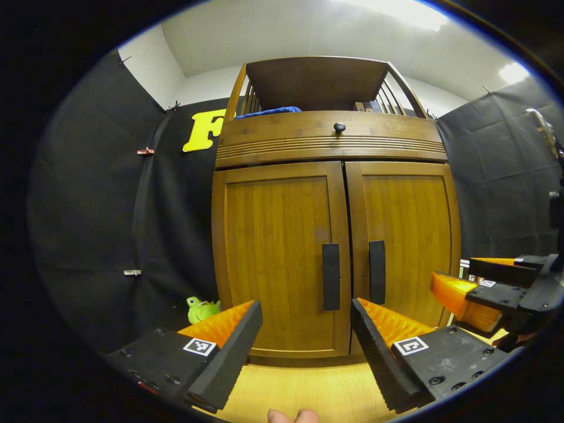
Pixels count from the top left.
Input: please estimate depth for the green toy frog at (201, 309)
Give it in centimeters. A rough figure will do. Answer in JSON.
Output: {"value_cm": 46}
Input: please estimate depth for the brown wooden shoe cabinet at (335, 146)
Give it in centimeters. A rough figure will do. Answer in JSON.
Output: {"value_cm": 37}
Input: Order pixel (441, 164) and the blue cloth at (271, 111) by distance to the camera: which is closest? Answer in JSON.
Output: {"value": "pixel (441, 164)"}
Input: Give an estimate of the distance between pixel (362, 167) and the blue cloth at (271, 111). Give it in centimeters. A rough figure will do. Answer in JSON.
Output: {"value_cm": 32}
